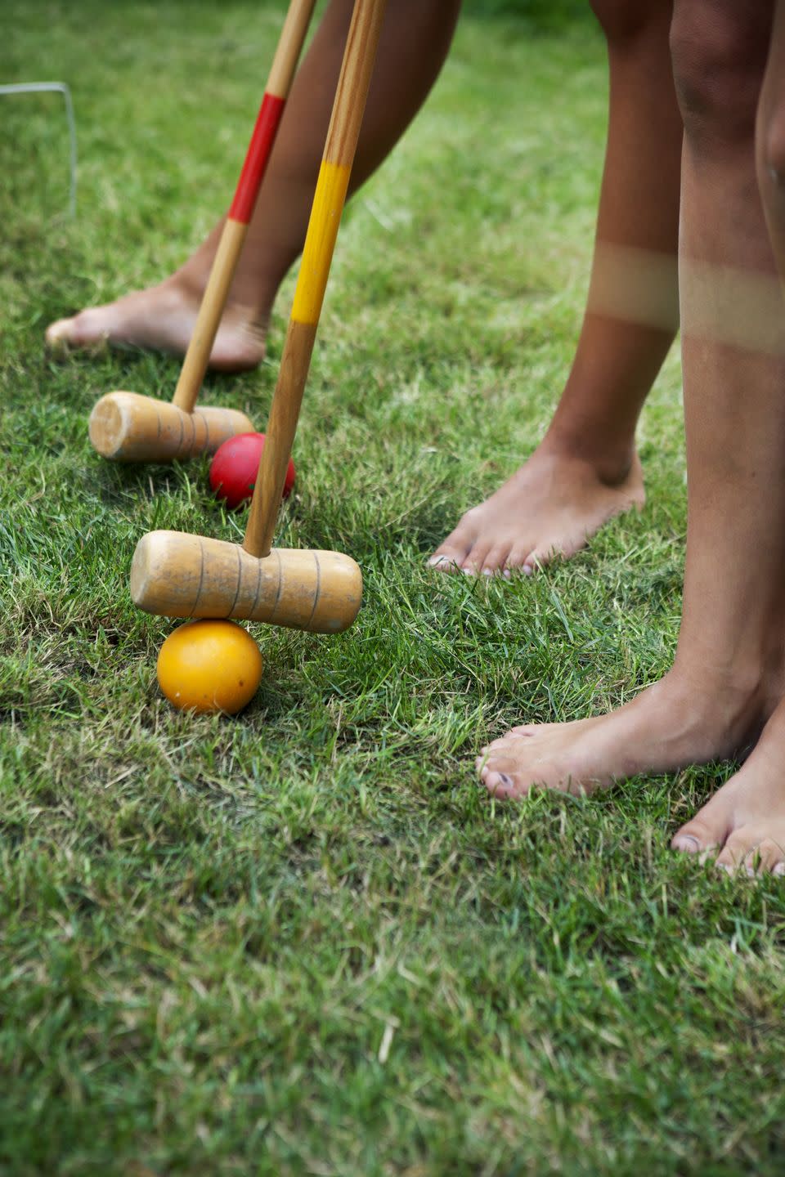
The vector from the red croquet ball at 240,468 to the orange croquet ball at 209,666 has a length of 1.1 ft.
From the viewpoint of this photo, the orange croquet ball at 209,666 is 4.5 ft away.
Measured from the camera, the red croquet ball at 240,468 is 5.4 ft away.
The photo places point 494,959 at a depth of 4.0 ft.
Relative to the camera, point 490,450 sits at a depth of 6.1 ft.
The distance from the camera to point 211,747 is 4.5 ft.
